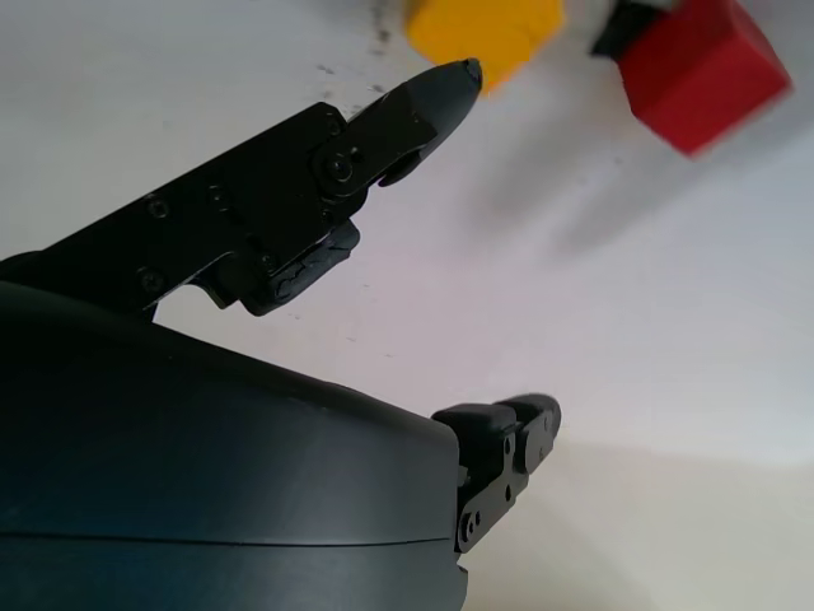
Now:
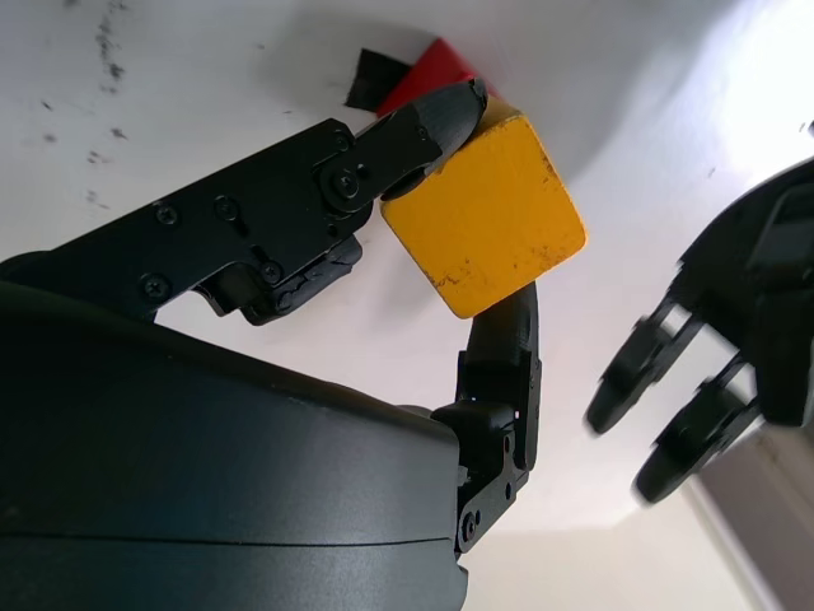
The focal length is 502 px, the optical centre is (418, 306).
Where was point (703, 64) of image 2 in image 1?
out of view
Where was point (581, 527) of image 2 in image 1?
[764, 457]
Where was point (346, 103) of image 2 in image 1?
[591, 52]
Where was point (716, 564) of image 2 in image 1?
out of view
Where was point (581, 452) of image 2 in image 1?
[782, 388]
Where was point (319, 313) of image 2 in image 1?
[532, 242]
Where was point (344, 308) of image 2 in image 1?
[555, 238]
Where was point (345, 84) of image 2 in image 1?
[593, 34]
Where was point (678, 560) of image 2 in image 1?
out of view
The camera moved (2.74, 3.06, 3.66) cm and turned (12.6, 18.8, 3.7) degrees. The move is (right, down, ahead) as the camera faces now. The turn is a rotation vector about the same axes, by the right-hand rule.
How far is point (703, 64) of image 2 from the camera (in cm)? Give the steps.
Match in image 1: out of view, so can't triangulate
Depth ≈ 27.2 cm
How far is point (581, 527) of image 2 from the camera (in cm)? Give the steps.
Match in image 1: (764, 457)
Lens distortion: small
With the camera's turn undone = (764, 457) rotated by (-12.6, -18.8, -3.7) degrees = (588, 536)
Parallax in y = 536 − 527 = 9 px, too small to triangulate
Depth ≈ 80.5 cm
